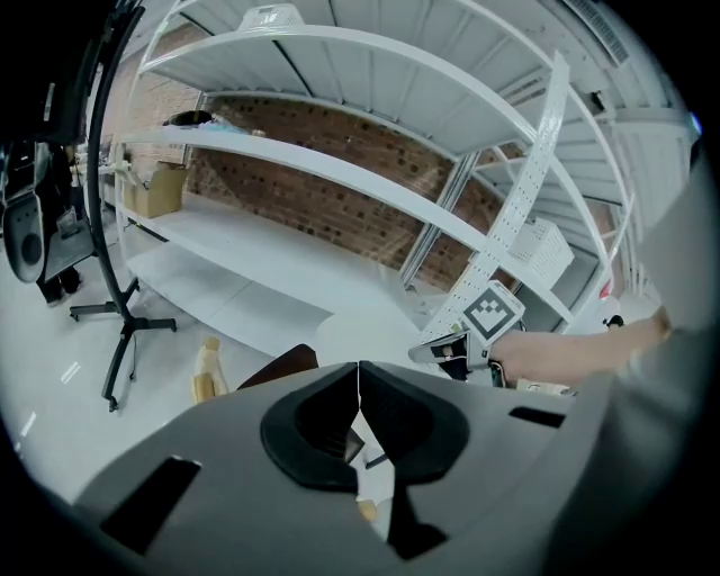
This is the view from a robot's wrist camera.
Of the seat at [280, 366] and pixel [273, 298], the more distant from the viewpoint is pixel [273, 298].
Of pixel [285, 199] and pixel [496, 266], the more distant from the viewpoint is pixel [285, 199].
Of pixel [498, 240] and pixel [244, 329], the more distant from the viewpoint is pixel [244, 329].
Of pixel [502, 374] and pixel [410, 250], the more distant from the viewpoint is pixel [410, 250].
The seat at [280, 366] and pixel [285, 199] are 105 cm apart.
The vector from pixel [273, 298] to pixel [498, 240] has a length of 122 cm.
